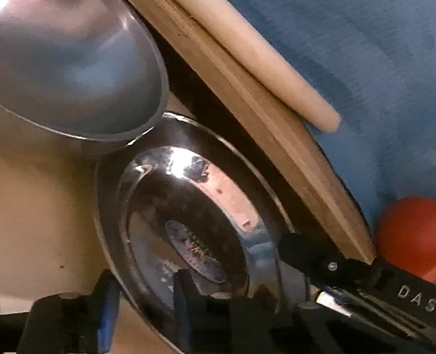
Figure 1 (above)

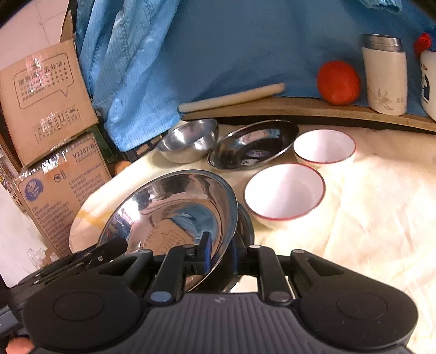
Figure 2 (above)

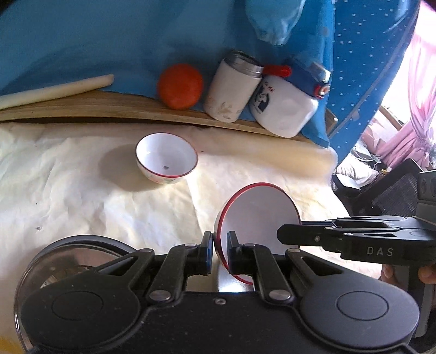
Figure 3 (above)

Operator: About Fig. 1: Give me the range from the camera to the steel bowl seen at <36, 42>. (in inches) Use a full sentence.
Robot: The distance from the camera to the steel bowl seen at <36, 42> is 6.7 in.
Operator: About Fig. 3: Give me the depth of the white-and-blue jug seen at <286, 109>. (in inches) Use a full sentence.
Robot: The white-and-blue jug seen at <286, 109> lies at roughly 12.4 in from the camera.
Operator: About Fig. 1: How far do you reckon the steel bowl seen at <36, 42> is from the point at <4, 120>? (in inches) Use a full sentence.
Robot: Going straight from the steel bowl seen at <36, 42> to the point at <4, 120> covers 3.0 in.
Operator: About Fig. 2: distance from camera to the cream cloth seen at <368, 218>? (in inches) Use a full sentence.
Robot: The estimated depth of the cream cloth seen at <368, 218> from the camera is 5.6 in.
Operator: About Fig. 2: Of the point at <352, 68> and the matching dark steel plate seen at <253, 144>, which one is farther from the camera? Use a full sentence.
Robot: Of the pair the matching dark steel plate seen at <253, 144> and the point at <352, 68>, the one farther out is the matching dark steel plate seen at <253, 144>.
